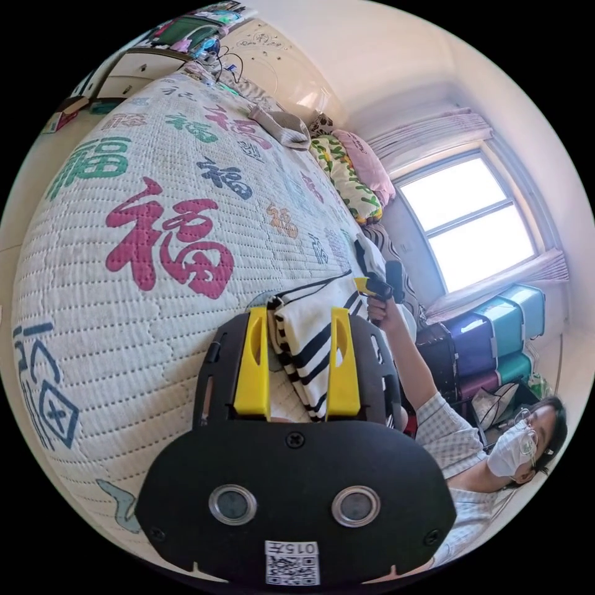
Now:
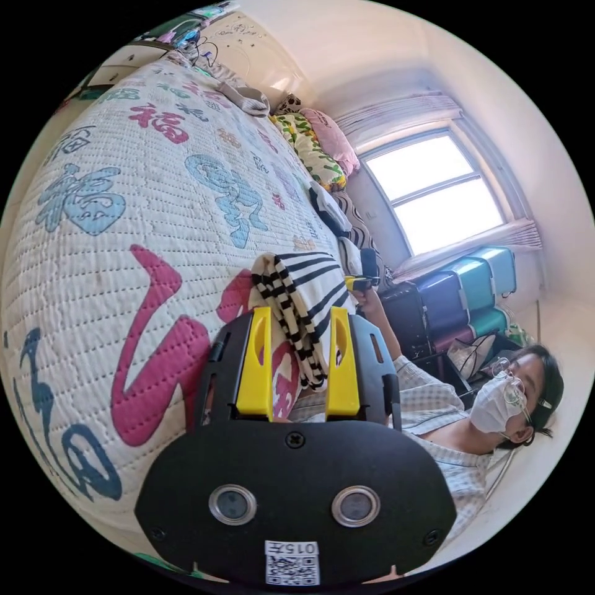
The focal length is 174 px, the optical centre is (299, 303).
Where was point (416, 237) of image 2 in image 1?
[450, 271]
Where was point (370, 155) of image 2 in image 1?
[404, 181]
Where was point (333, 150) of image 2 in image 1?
[370, 180]
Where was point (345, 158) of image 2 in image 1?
[382, 188]
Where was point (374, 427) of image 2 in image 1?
on the gripper
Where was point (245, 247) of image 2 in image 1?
hidden
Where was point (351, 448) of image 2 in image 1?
on the gripper
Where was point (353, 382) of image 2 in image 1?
on the gripper
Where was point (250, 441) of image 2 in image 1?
on the gripper
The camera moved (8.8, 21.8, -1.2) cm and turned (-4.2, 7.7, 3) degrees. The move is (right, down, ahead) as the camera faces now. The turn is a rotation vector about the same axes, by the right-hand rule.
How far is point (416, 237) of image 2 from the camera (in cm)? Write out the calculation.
Match in image 1: (450, 271)
Lens distortion: too large to triangulate
Depth by eye ≈ 172.1 cm
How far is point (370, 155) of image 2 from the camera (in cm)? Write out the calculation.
Match in image 1: (404, 181)
Lens distortion: too large to triangulate
Depth by eye ≈ 167.8 cm
